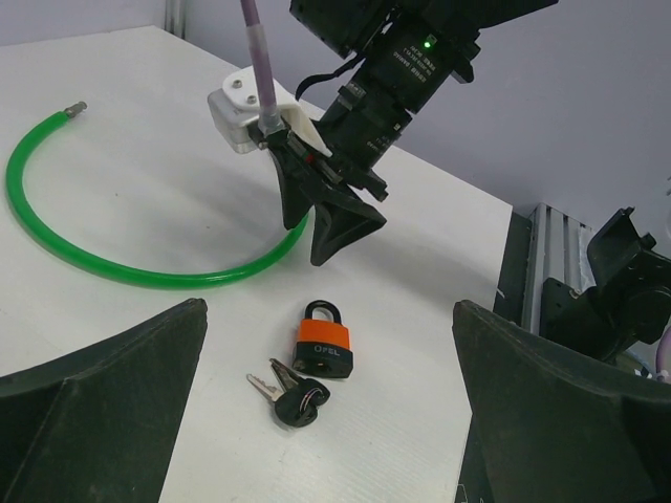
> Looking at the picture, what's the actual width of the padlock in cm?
4.1 cm.
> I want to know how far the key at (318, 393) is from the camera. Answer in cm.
29.2 cm.
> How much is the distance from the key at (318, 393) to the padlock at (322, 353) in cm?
2.9 cm.
